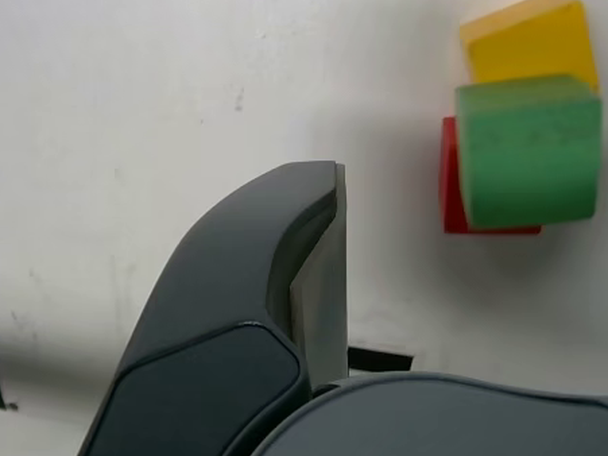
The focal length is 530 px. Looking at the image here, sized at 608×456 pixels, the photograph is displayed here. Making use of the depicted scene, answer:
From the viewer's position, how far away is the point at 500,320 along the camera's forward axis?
285mm

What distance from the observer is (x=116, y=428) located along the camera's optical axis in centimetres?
6.7

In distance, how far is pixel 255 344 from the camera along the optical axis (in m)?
0.075

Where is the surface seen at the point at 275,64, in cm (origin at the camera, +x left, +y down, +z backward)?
(1.2, -7.3, -23.7)

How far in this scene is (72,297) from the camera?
0.324 m

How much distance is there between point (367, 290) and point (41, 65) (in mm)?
198

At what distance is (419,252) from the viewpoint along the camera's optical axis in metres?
0.272

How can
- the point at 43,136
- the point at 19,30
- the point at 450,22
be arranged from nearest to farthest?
the point at 450,22, the point at 19,30, the point at 43,136

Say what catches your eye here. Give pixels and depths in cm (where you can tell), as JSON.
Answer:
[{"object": "green cube", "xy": [530, 149], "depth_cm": 15.8}, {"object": "red cube", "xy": [448, 181]}, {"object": "yellow cube", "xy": [533, 39], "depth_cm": 18.3}]

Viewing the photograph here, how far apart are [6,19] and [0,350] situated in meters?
0.218

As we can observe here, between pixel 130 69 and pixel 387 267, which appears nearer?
pixel 130 69

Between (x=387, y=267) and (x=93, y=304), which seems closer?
(x=387, y=267)

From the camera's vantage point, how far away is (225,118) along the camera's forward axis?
25.3 cm

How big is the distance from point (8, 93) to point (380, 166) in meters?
0.187

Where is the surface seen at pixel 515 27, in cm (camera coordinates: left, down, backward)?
(-7.5, -7.1, -18.3)

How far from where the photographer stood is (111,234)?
296 millimetres

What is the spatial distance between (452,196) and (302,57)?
9.0cm

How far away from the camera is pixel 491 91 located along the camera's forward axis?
18.0cm
